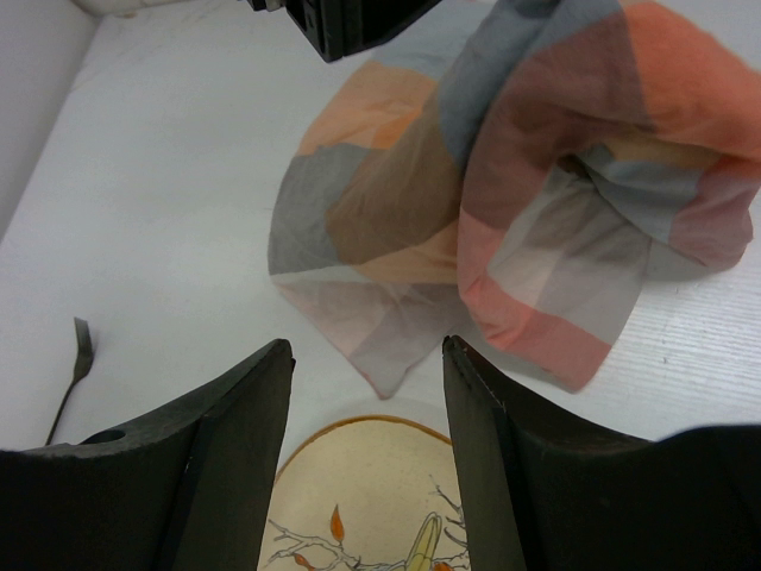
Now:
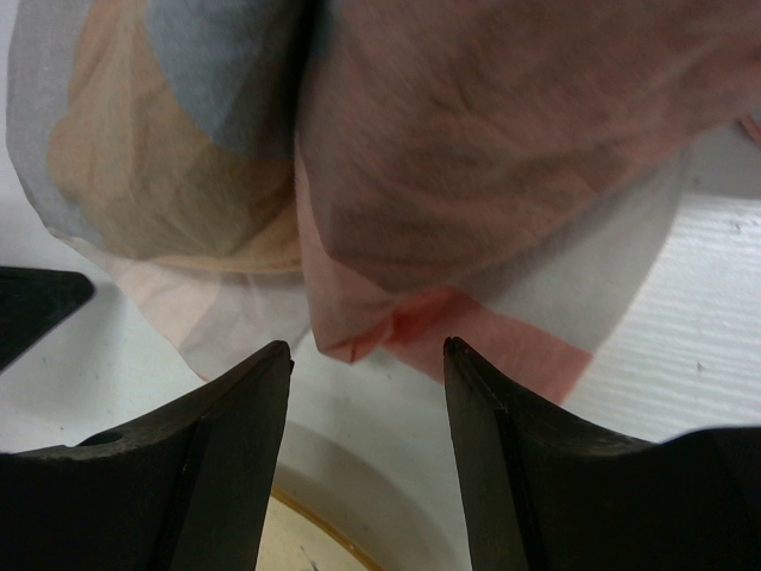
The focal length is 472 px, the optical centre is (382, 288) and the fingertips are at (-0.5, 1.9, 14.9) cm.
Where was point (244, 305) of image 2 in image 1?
[400, 327]
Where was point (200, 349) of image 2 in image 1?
[365, 355]
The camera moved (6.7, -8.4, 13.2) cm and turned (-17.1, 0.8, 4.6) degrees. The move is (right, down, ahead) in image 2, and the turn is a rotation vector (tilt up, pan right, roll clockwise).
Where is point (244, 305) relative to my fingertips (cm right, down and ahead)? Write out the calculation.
Same point in image 1: (400, 327)
Lens distortion: small
With the camera's turn undone = (400, 327) rotated by (17.1, -0.8, -4.6) degrees = (391, 183)
Parallax in x = 391 - 244 = 147 px
Pixels from centre = 391 - 382 = 9 px
Depth = (focal length × move right - pixels from centre × move ahead) / parallax = (472 × 6.7 - 9 × 13.2) / 147 = (3162.4 - 118.8) / 147 = 3043.6 / 147 = 20.7 cm
Right of the camera = (x - centre x) × depth / focal length = (244 - 382) × 20.7 / 472 = -6.1 cm
Down from the camera = (y - centre y) × depth / focal length = (305 - 288) × 20.7 / 472 = 0.7 cm
Offset = (right, down, depth) - fingertips = (-6.1, 0.7, 20.7) - (-0.5, 1.9, 14.9) = (-5.6, -1.2, 5.8) cm
Between the fingers? no
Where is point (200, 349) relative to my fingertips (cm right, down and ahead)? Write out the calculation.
Same point in image 1: (365, 355)
Lens distortion: small
With the camera's turn undone = (365, 355) rotated by (17.1, -0.8, -4.6) degrees = (358, 215)
Parallax in x = 358 - 200 = 158 px
Pixels from centre = 358 - 382 = -24 px
Depth = (focal length × move right - pixels from centre × move ahead) / parallax = (472 × 6.7 - (-24) × 13.2) / 158 = (3162.4 - (-316.8)) / 158 = 3479.2 / 158 = 22.0 cm
Right of the camera = (x - centre x) × depth / focal length = (200 - 382) × 22.0 / 472 = -8.5 cm
Down from the camera = (y - centre y) × depth / focal length = (349 - 288) × 22.0 / 472 = 2.8 cm
Offset = (right, down, depth) - fingertips = (-8.5, 2.8, 22.0) - (-0.5, 1.9, 14.9) = (-8.0, 0.9, 7.1) cm
Between the fingers? no
